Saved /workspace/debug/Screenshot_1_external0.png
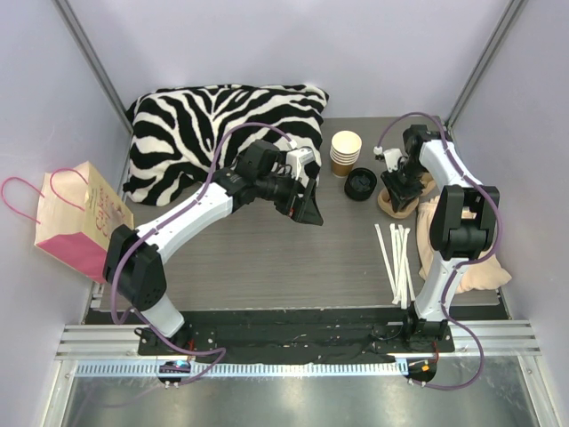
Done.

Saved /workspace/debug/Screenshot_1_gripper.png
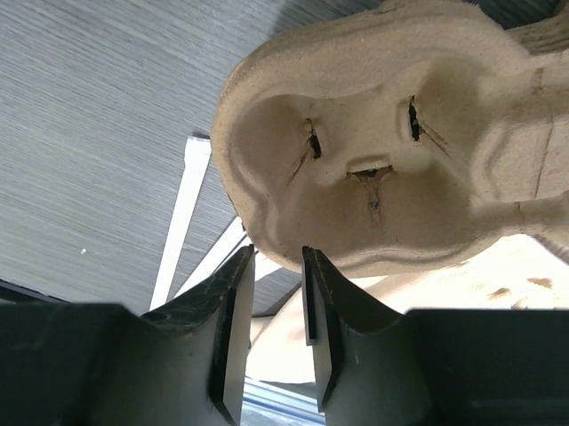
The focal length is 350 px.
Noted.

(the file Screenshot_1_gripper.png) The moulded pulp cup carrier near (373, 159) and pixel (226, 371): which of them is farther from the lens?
The moulded pulp cup carrier near (373, 159) is the farther one.
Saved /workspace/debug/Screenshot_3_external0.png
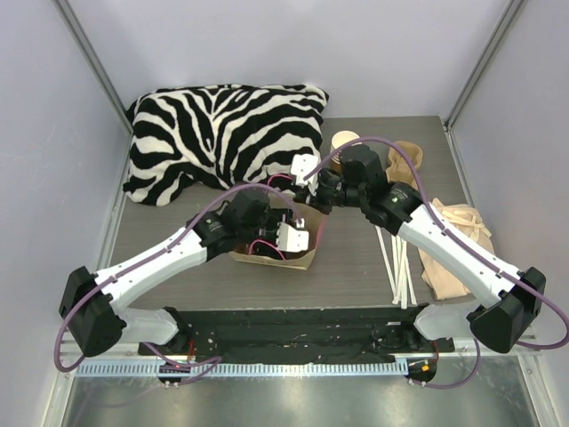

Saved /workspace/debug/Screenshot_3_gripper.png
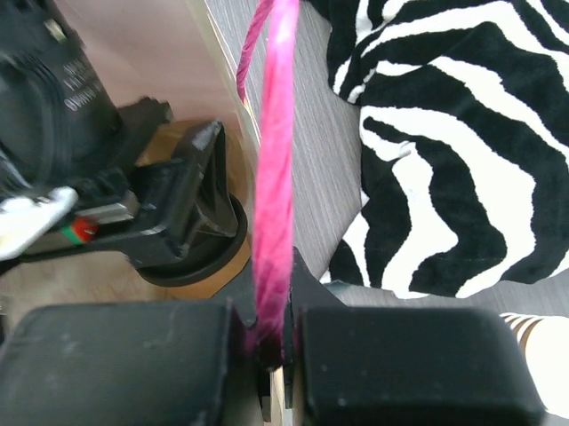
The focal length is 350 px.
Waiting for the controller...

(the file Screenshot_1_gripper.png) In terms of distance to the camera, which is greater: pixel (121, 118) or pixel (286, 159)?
Pixel (121, 118), by depth.
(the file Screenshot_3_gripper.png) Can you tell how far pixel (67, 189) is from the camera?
About 0.121 meters from the camera.
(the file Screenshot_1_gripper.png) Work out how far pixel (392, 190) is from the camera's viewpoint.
0.161 meters or so.
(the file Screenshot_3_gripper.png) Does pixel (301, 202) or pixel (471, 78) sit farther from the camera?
Pixel (301, 202) sits farther back.
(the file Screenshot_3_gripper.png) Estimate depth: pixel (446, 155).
Estimated at 0.356 meters.
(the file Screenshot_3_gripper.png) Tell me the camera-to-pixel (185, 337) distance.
The camera is 0.038 meters from pixel (185, 337).
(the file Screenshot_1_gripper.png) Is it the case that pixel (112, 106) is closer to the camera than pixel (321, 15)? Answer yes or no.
no
